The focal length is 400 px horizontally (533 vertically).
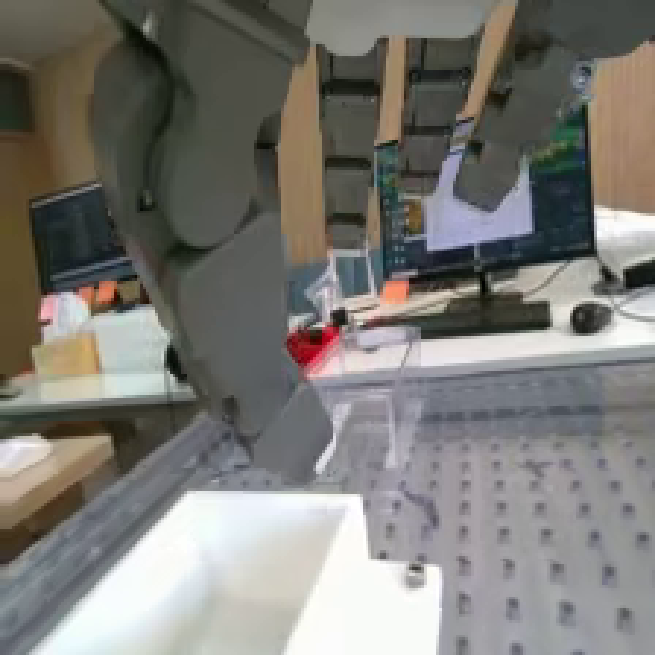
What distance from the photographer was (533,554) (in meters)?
0.234

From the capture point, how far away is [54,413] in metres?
1.200

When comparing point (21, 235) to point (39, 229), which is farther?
point (21, 235)

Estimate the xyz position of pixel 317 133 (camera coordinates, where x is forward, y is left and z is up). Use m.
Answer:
(2.883, 0.103, 1.049)

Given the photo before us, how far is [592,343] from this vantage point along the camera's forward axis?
717mm

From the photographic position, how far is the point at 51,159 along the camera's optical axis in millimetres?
4000

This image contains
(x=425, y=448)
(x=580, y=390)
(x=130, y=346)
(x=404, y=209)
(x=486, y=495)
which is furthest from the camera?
(x=130, y=346)

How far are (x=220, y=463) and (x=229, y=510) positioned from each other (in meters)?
0.212

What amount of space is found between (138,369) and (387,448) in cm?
117.4

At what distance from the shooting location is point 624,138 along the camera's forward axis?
214.9 centimetres

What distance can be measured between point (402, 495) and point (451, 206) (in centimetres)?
91.3

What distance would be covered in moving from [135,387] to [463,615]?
3.744ft

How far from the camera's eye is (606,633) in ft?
0.609

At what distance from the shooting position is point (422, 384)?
47.6 centimetres

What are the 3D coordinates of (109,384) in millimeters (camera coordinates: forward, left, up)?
(1240, 691, -137)

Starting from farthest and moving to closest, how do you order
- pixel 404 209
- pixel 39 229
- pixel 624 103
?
pixel 624 103 > pixel 39 229 > pixel 404 209

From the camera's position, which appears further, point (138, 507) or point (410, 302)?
point (410, 302)

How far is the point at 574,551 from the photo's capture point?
231mm

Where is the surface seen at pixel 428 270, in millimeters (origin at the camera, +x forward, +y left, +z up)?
(1143, -276, 120)

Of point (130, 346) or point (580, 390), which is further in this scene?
point (130, 346)

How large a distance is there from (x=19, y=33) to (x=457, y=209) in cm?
427.7

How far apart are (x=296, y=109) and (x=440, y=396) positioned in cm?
277.7

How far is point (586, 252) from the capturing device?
965 millimetres
